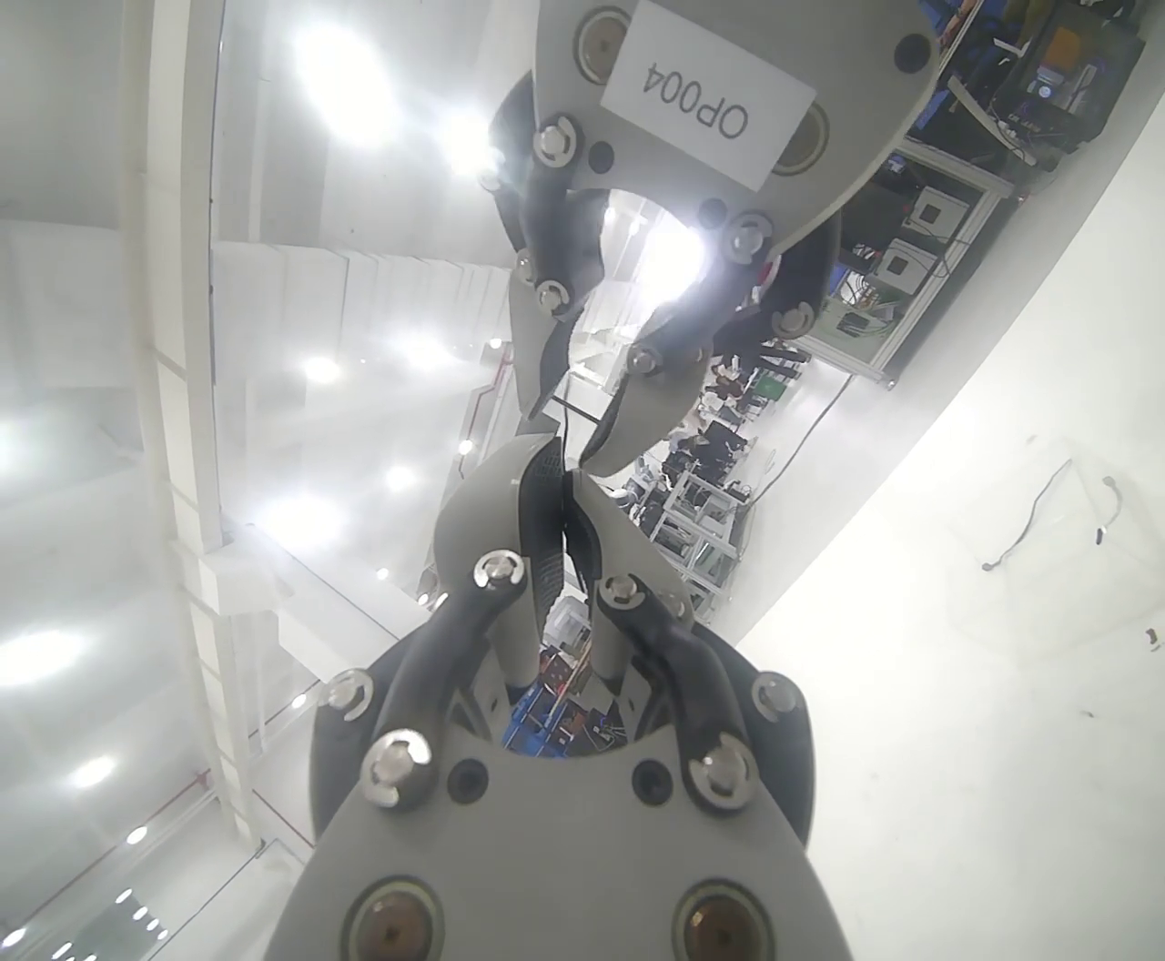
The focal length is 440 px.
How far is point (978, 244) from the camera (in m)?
2.34
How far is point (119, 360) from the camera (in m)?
2.88
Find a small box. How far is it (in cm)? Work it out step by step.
Position in the image: (904, 265)
Endpoints: (882, 256), (926, 277)
Span in pixels = √((926 − 882)² + (277 − 256)²) = 49 px
Physical span ≈ 27.1 cm
Depth = focal length × physical span ÷ span in pixels = 440 × 27.1 ÷ 49 = 243.3 cm
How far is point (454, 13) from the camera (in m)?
3.05
